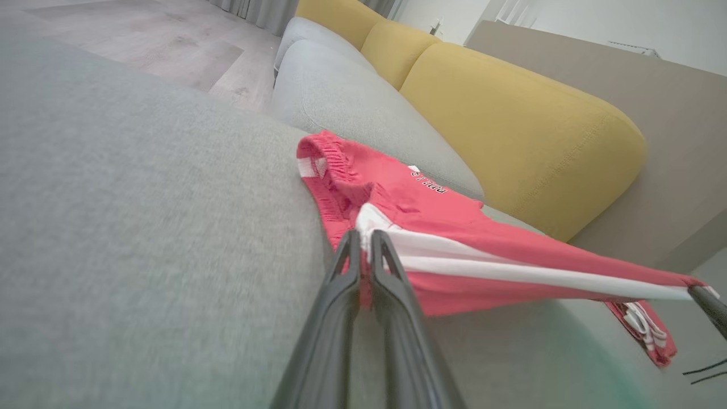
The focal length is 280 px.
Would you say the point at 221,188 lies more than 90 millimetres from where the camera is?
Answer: Yes
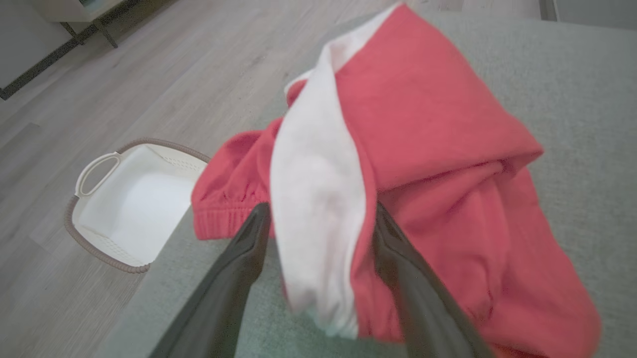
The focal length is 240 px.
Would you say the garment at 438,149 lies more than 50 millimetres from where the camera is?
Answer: Yes
